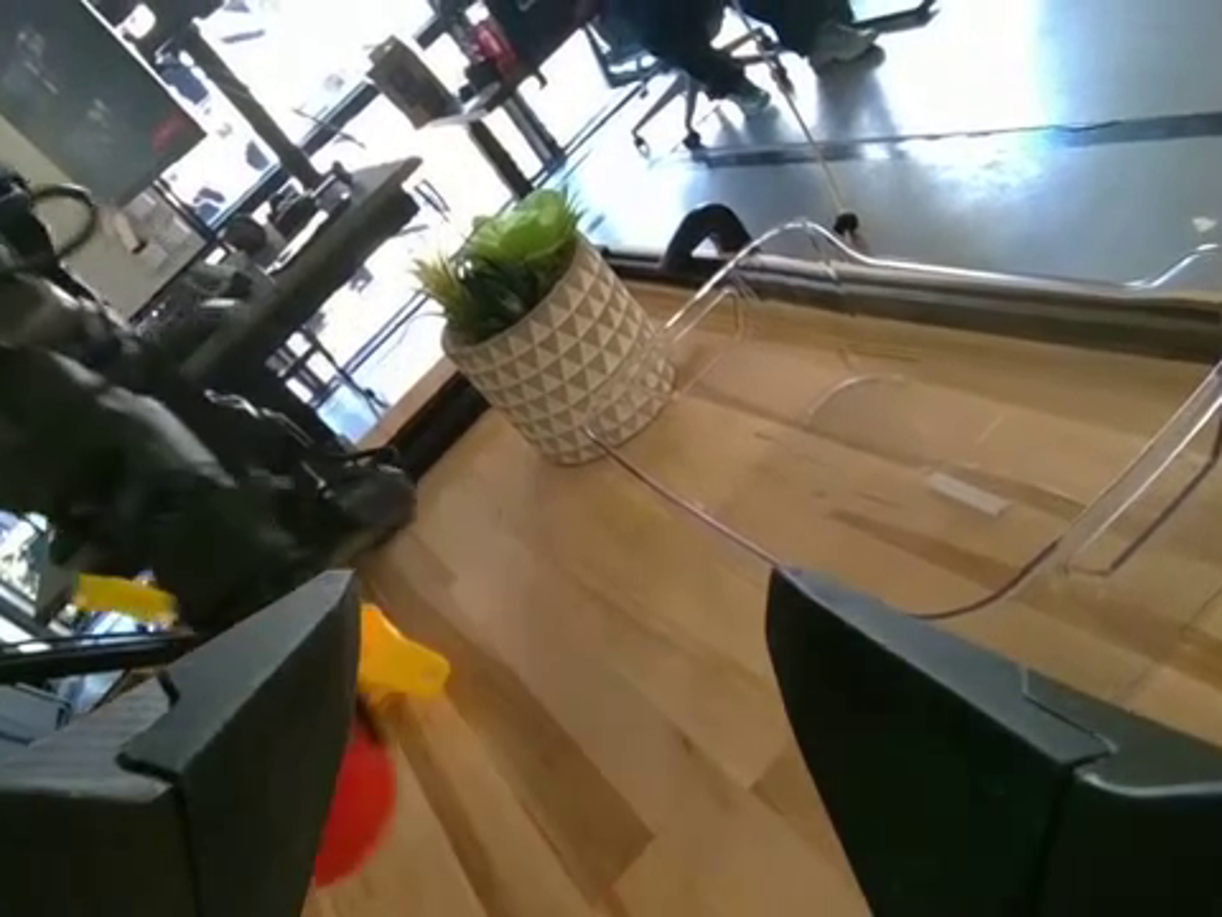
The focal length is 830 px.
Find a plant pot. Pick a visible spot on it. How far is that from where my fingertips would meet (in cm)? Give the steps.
Where the fingertips would meet: pixel (573, 599), depth: about 10.9 cm
Plant pot: pixel (543, 368), depth: about 56.1 cm
Forward = object depth - fingertip depth = 56.1 - 10.9 = 45.2 cm
Right of the fingertips: about 2.3 cm
Down from the fingertips: about -8.0 cm
Distance = sqrt(forward^2 + right^2 + down^2) = sqrt(45.2^2 + 2.3^2 + (-8.0)^2) = 46.0 cm
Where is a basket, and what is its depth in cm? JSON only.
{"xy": [973, 441], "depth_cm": 41.0}
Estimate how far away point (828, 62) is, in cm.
297.8
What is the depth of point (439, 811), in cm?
46.9
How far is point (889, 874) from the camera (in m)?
0.080
